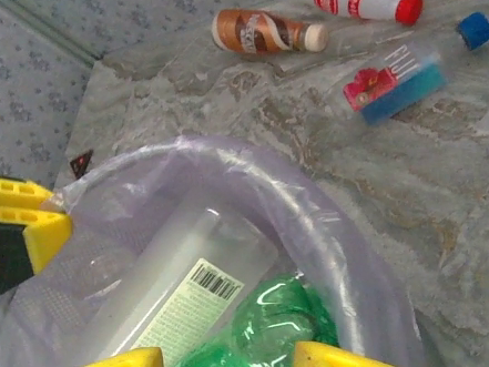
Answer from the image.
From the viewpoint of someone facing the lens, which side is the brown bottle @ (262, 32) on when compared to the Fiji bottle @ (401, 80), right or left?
Right
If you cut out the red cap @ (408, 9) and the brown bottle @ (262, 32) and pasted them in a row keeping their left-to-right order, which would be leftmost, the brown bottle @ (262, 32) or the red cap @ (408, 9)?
The brown bottle
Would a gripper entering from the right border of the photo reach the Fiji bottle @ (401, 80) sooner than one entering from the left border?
Yes
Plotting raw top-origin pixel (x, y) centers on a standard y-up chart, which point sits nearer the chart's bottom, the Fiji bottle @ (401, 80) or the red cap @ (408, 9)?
The red cap
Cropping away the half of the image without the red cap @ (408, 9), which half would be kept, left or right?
Right
